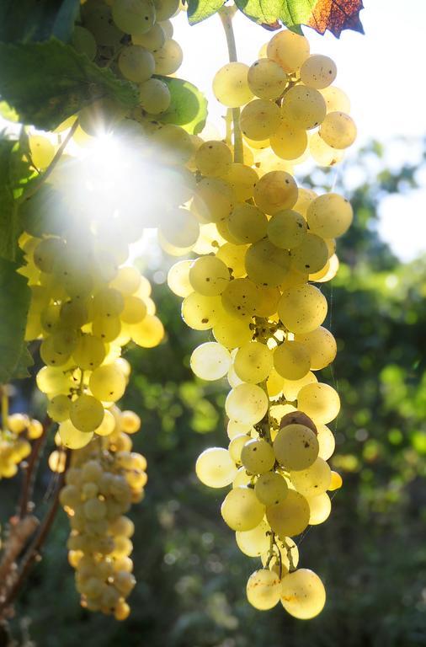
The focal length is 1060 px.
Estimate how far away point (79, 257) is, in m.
0.361
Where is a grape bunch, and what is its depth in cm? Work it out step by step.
Location: (268, 318)
Edges: (268, 44), (273, 604)
Apparent size = sqrt((273 - 268)^2 + (604 - 44)^2) = 560 px
Physical size: about 18.9 cm
Depth = focal length * physical size / apparent size = 1060 * 18.9 / 560 = 35.8 cm
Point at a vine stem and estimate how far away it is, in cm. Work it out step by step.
Location: (233, 57)
Edges: (226, 7), (242, 162)
Apparent size = sqrt((242 - 226)^2 + (162 - 7)^2) = 156 px
Physical size: about 5.5 cm
Depth = focal length * physical size / apparent size = 1060 * 5.5 / 156 = 37.4 cm
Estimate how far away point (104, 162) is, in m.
0.356
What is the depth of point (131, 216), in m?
0.354
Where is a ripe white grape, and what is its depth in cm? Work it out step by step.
Location: (303, 594)
Edges: (297, 569), (308, 619)
Apparent size = sqrt((308 - 297)^2 + (619 - 569)^2) = 51 px
Physical size: about 1.6 cm
Depth = focal length * physical size / apparent size = 1060 * 1.6 / 51 = 33.3 cm
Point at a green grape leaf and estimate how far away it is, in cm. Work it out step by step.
Location: (184, 105)
Edges: (169, 77), (196, 133)
Apparent size = sqrt((196 - 169)^2 + (133 - 77)^2) = 62 px
Physical size: about 2.2 cm
Depth = focal length * physical size / apparent size = 1060 * 2.2 / 62 = 37.6 cm
